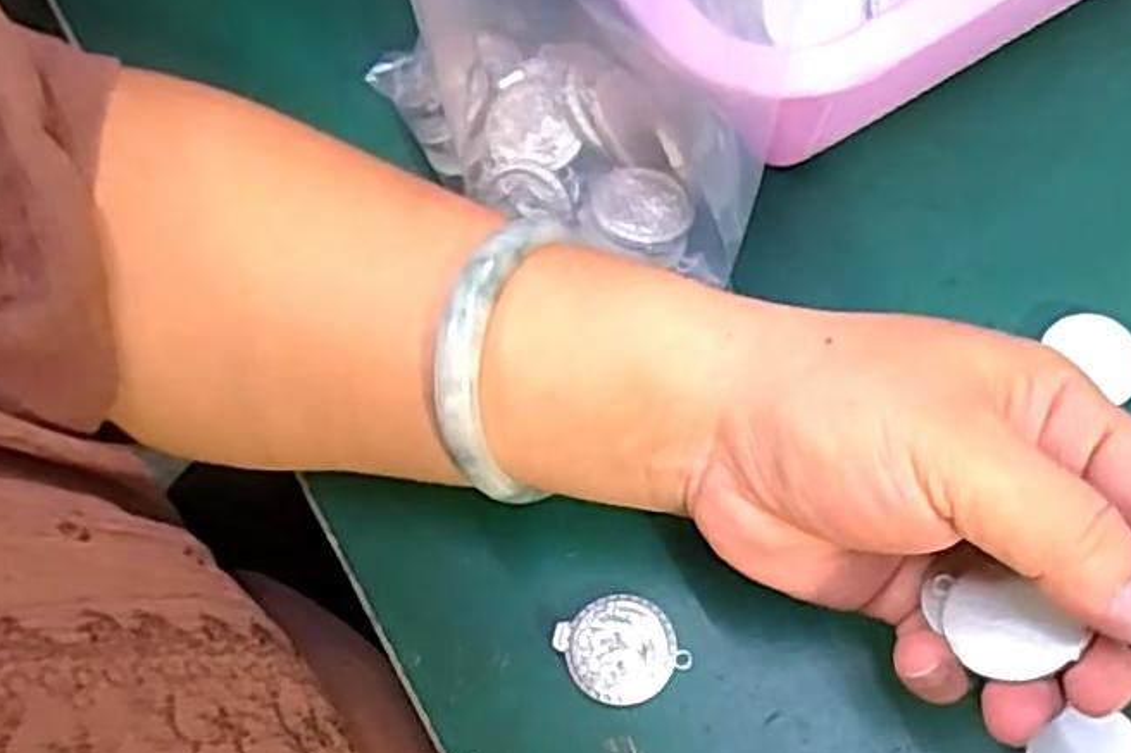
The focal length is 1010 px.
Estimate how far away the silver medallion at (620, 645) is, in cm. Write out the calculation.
Edges: (591, 601), (649, 703)
True span ≈ 3.2 cm
Apparent span = √((649 - 591)² + (703 - 601)²) = 117 px
Depth = focal length · true span / apparent span = 1010 · 3.2 / 117 = 27.6 cm
